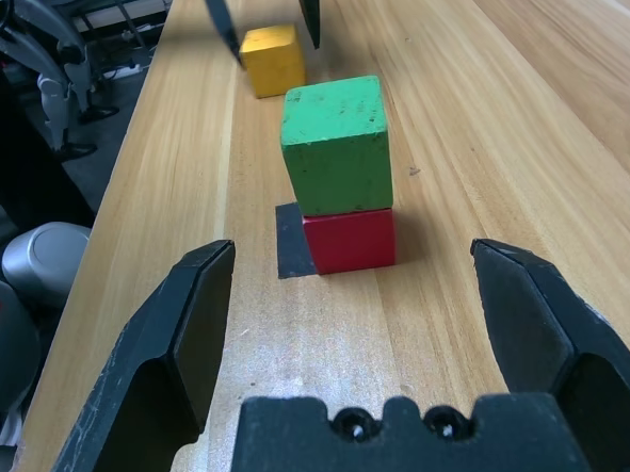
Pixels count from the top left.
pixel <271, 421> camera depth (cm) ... 6.1
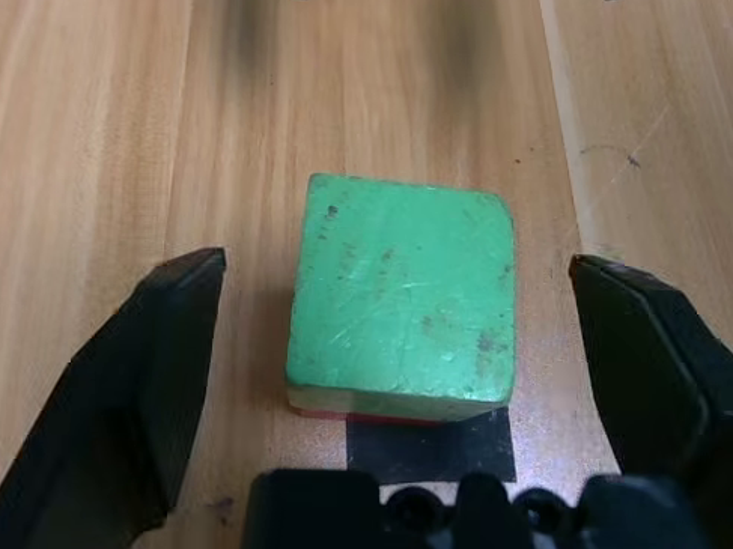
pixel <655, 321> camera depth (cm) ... 9.0
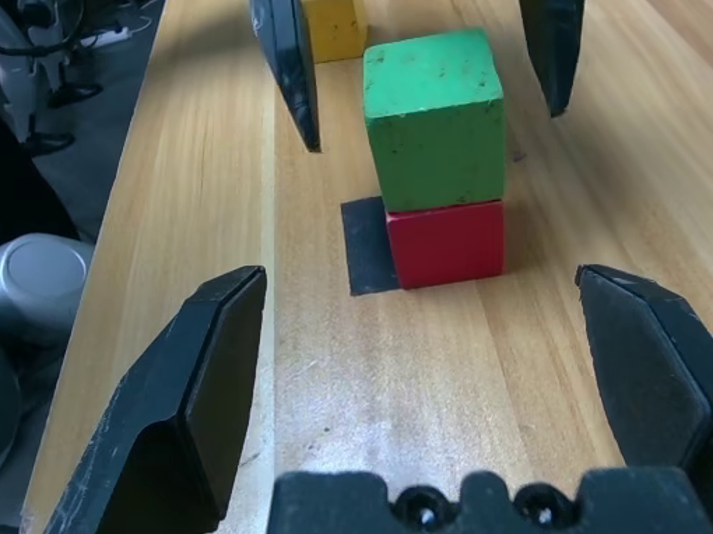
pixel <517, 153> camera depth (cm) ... 23.7
